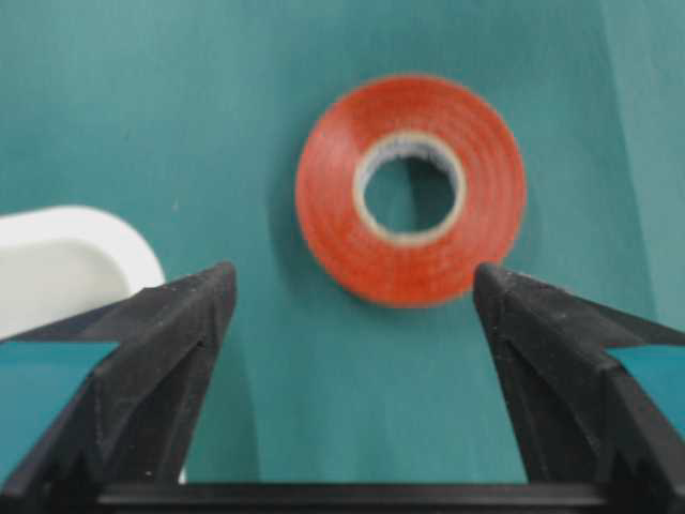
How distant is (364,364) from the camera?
23.0 cm

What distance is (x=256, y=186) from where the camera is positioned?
243 mm

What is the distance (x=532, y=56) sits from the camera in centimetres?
24.0

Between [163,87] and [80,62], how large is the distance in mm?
34

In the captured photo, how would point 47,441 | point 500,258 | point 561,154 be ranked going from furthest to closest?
point 561,154 → point 500,258 → point 47,441

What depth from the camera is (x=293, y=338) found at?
9.19 inches

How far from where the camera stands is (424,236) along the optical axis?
0.215 m

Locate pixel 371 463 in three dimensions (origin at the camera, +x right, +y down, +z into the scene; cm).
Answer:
(1.3, 7.0, 22.5)

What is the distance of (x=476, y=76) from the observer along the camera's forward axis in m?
0.240

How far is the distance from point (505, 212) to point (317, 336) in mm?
75

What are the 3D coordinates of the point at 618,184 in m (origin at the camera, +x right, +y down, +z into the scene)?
(0.097, -0.023, 0.230)

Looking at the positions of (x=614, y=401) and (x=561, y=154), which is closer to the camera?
(x=614, y=401)

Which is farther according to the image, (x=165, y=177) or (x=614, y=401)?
(x=165, y=177)

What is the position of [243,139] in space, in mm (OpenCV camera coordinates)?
(-32, -41, 246)

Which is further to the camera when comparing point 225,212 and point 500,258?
point 225,212

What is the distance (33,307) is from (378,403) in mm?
126

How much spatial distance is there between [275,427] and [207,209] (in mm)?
80

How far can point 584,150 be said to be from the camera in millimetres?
233

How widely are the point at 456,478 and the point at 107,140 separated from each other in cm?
17.1

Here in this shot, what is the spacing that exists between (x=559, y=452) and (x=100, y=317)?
0.086 m

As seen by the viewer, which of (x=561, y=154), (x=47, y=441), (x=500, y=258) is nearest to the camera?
(x=47, y=441)

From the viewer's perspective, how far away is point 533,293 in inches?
5.21

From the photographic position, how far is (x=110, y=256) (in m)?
0.201
